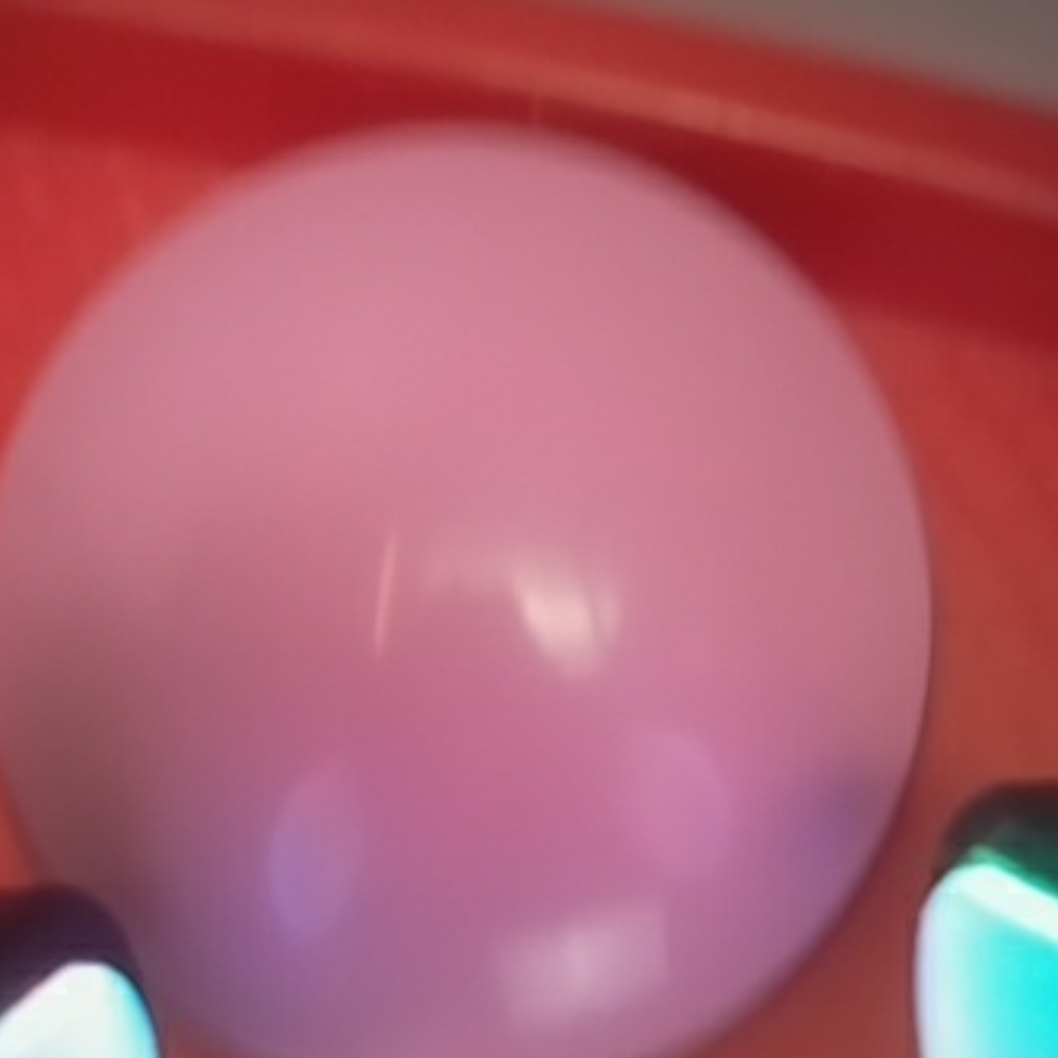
(1) Say the depth of the pink button.
Solution: 73 millimeters
(2) What gripper opening do I need for the pink button?
Solution: 66 millimeters
